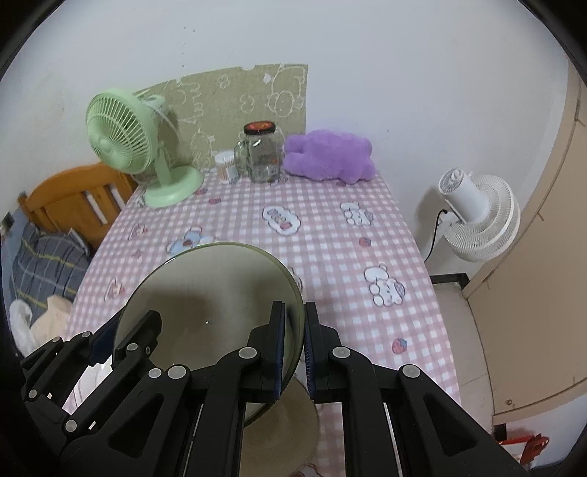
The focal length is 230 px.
distance camera to the surface at (337,131): 0.526 meters
depth margin the purple plush at (331,154) over the pink checked tablecloth at (349,241): 0.081 meters
the green fan at (125,136) distance from lens: 0.290 meters
spatial distance the olive-green footed bowl at (204,294) to the pink checked tablecloth at (349,241): 0.310 meters
the white fan at (476,220) distance from the purple plush at (331,154): 0.453 meters
